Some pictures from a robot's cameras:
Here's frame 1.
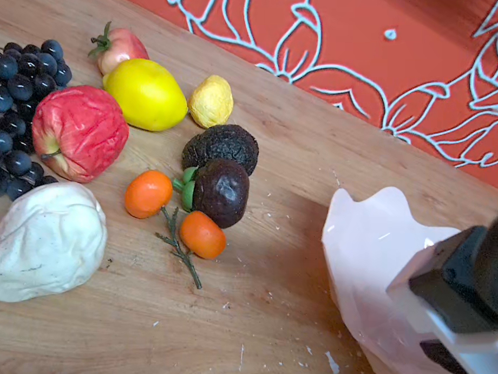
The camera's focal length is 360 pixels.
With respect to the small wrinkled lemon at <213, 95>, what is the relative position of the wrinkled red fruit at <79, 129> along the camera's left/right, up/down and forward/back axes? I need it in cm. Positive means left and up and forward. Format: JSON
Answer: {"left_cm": 10.8, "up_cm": -7.2, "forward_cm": -13.4}
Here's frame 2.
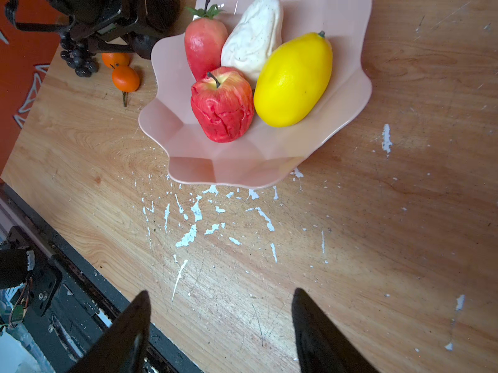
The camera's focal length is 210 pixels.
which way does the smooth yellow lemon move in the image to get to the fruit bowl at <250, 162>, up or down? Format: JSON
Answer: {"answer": "down"}
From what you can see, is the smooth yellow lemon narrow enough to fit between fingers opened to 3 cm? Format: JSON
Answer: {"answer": false}
